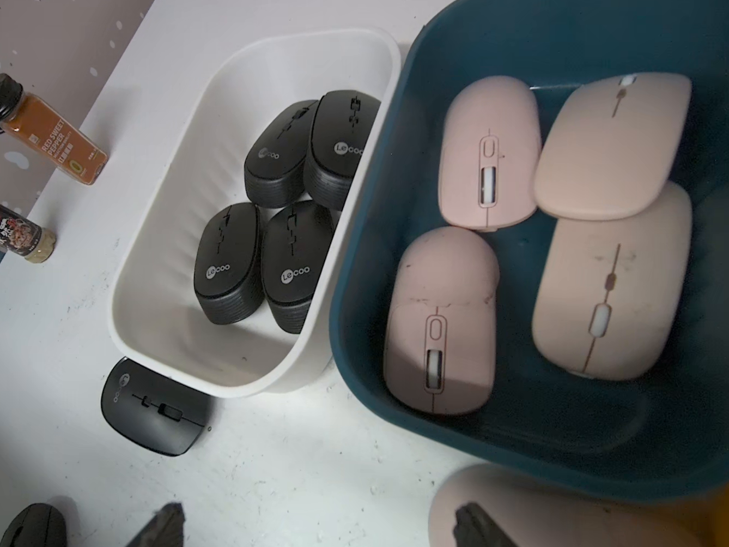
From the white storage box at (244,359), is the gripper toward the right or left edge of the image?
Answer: right
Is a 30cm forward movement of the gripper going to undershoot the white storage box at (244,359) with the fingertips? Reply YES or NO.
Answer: NO
